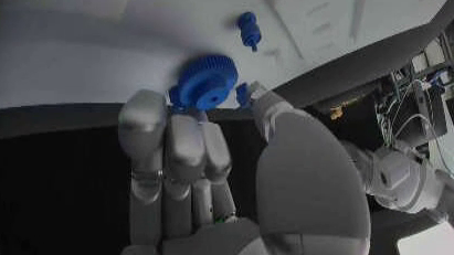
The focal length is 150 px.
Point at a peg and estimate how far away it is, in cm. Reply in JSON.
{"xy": [250, 30], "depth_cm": 8.6}
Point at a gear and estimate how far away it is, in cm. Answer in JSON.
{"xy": [207, 83], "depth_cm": 12.7}
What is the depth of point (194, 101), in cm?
13.5
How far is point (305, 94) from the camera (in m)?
0.380
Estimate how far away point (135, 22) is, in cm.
6.3
